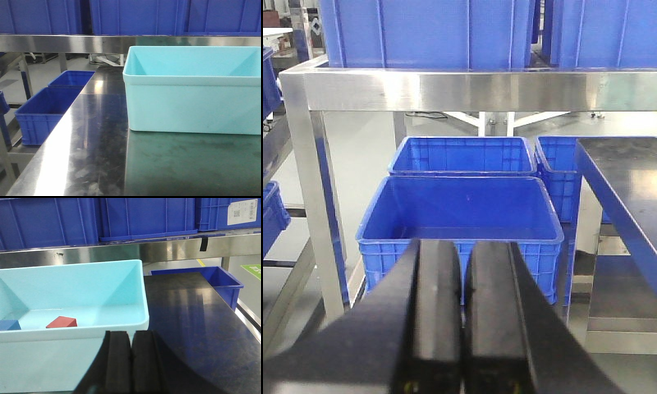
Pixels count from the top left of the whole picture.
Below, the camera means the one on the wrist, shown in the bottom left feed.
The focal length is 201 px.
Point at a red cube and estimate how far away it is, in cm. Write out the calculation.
Pixel: (62, 321)
Opposite edges: (50, 322), (76, 320)
Apparent size = sqrt((76 - 50)^2 + (322 - 320)^2) = 26 px
Actual size ≈ 4.2 cm
Distance from the camera = focal length * actual size / apparent size = 201 * 4.2 / 26 = 32.5 cm
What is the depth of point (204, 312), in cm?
40.6
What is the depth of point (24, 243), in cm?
64.3
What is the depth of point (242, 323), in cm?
36.4
